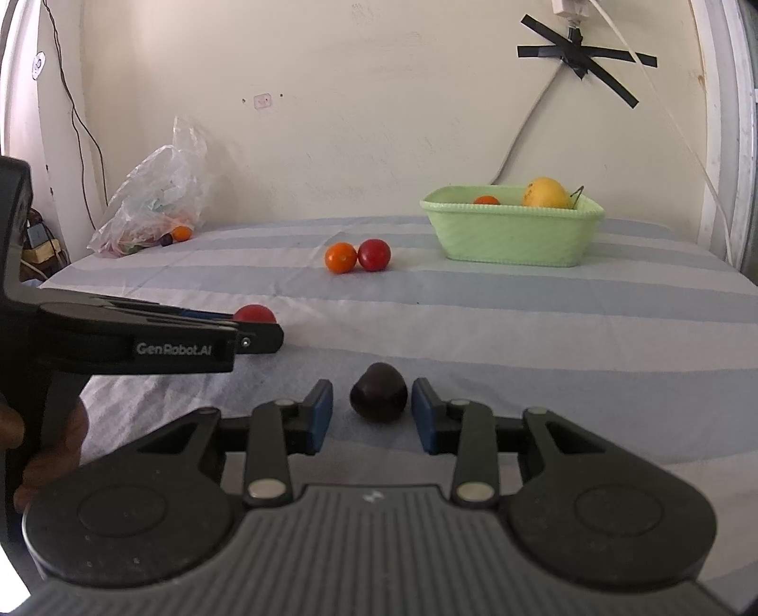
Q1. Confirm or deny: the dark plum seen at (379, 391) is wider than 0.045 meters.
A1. No

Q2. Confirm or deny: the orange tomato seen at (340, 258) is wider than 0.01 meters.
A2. Yes

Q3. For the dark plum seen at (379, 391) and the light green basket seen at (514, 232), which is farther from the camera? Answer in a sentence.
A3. Of the pair the dark plum seen at (379, 391) and the light green basket seen at (514, 232), the one farther out is the light green basket.

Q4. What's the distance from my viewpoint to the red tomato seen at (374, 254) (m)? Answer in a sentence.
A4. In camera coordinates, the red tomato seen at (374, 254) has a depth of 0.301 meters.

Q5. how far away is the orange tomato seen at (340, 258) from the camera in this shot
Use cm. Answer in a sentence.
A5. The distance between the lens and the orange tomato seen at (340, 258) is 30.2 centimeters.

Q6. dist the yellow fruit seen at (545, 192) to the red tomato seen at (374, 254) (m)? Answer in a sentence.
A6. A straight line from the yellow fruit seen at (545, 192) to the red tomato seen at (374, 254) would be 0.202 meters long.

